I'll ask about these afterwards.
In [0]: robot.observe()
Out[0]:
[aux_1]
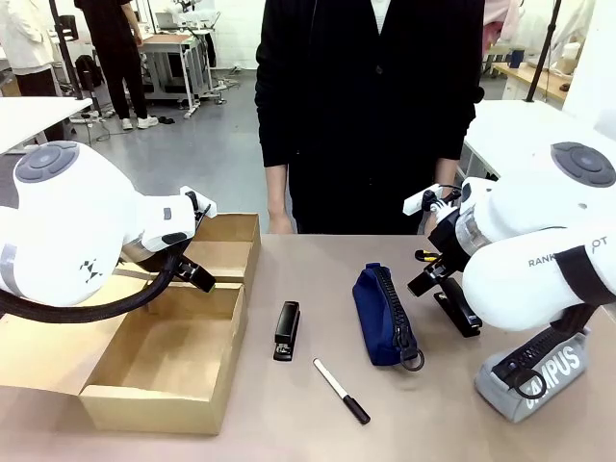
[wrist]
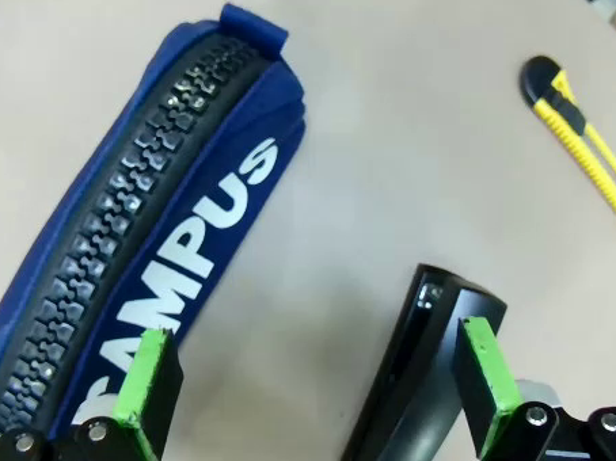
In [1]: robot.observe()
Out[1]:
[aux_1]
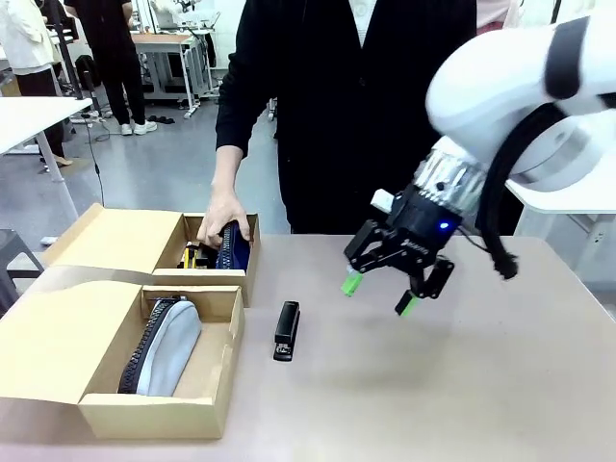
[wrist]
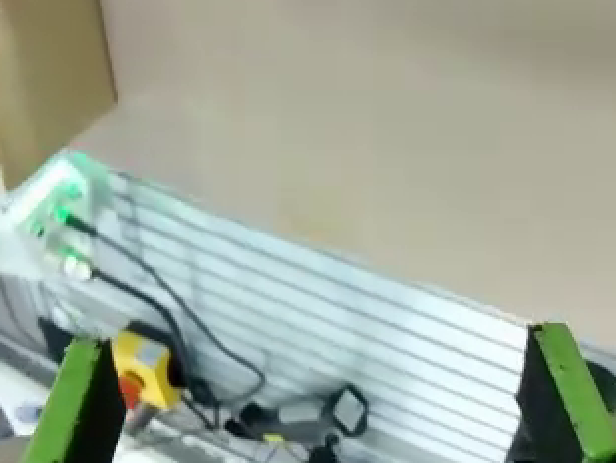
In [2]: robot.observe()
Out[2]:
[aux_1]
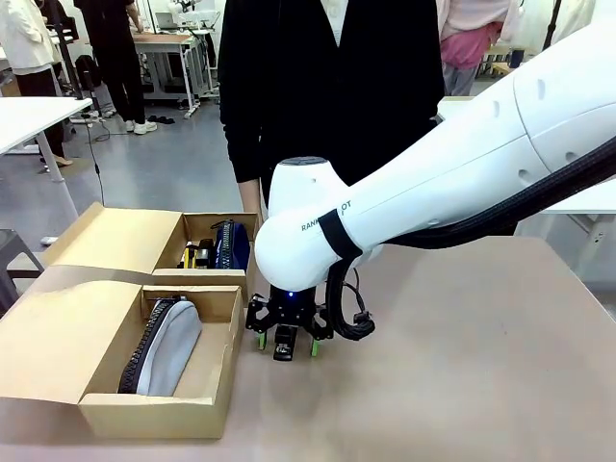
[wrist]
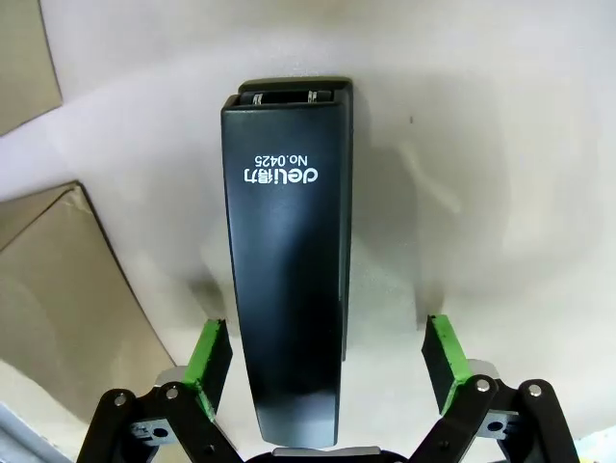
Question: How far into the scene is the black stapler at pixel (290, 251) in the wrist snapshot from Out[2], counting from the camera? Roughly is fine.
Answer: 9 cm

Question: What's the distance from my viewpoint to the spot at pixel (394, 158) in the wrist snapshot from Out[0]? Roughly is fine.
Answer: 26 cm

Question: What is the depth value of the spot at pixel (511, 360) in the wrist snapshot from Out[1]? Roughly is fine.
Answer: 59 cm

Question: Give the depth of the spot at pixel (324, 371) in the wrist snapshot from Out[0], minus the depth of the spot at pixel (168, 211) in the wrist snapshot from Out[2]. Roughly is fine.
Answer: 12 cm

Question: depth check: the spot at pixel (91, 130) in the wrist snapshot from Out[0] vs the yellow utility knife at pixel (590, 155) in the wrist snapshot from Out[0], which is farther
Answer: The yellow utility knife at pixel (590, 155) in the wrist snapshot from Out[0]

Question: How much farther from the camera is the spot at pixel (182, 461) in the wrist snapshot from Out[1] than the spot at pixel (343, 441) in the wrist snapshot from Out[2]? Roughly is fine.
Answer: 65 cm

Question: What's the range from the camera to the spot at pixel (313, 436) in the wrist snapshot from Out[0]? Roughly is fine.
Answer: 25 cm

